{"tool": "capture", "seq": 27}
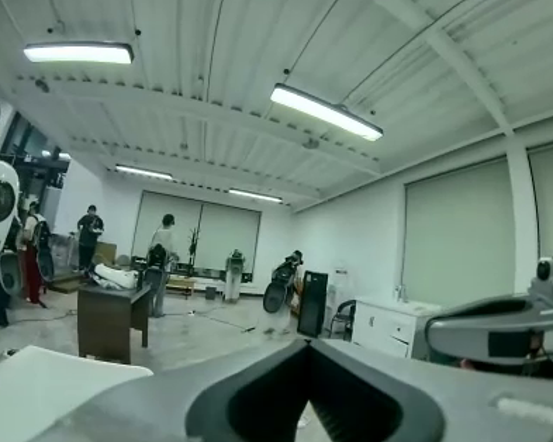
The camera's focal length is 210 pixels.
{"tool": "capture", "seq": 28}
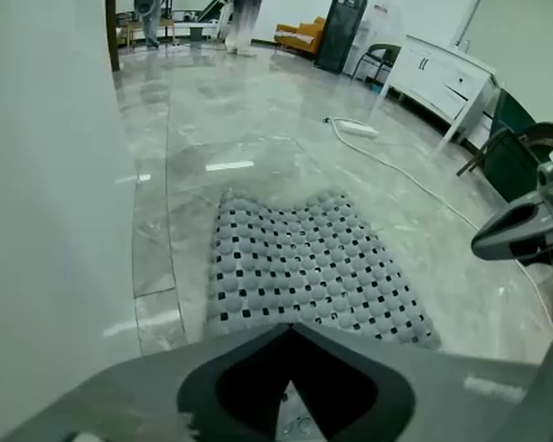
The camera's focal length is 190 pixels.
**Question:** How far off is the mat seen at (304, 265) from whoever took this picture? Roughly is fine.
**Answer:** 0.3 m

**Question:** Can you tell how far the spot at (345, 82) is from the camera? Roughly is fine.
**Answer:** 1.8 m

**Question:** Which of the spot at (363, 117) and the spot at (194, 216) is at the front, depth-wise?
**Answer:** the spot at (194, 216)

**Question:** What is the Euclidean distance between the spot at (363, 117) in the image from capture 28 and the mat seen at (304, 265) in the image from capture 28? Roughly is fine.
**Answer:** 1.1 m

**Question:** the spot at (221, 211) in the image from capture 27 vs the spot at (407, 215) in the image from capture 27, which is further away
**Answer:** the spot at (221, 211) in the image from capture 27

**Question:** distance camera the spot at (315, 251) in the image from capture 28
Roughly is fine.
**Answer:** 0.3 m

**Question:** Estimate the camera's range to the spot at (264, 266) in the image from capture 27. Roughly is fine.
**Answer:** 4.9 m

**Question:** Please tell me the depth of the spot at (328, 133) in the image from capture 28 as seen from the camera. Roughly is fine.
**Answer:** 0.7 m

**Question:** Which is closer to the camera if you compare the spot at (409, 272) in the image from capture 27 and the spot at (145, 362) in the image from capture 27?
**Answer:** the spot at (145, 362) in the image from capture 27

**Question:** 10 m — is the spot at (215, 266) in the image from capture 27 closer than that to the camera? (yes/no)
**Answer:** yes

